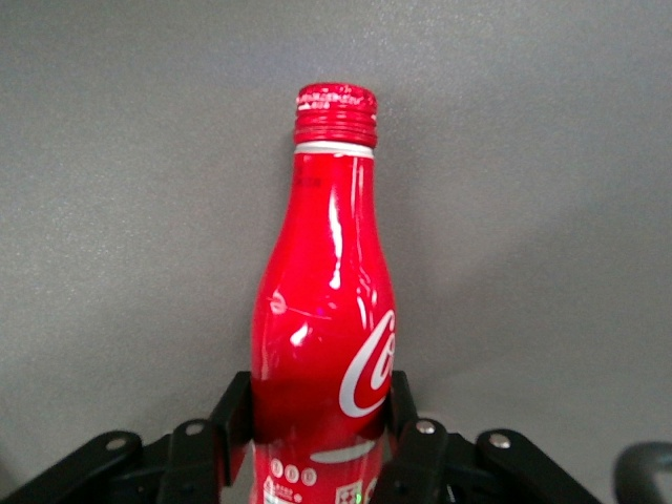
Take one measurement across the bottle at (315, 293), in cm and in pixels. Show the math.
Real size ≈ 4.3 cm
Opposite edges: (259, 293), (392, 294)
Apparent size = sqrt((392 - 259)^2 + (294 - 293)^2) = 133 px
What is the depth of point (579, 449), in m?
0.18
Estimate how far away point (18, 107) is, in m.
0.15
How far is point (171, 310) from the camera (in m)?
0.17
